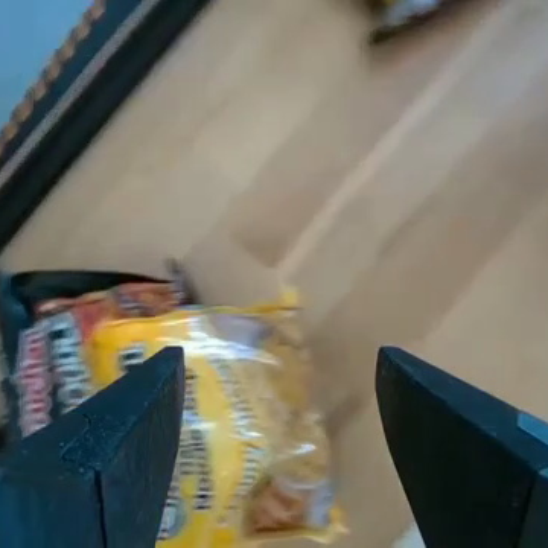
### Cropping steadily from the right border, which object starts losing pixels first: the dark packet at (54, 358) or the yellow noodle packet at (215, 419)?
the yellow noodle packet

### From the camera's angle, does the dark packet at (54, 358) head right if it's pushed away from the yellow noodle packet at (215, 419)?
no

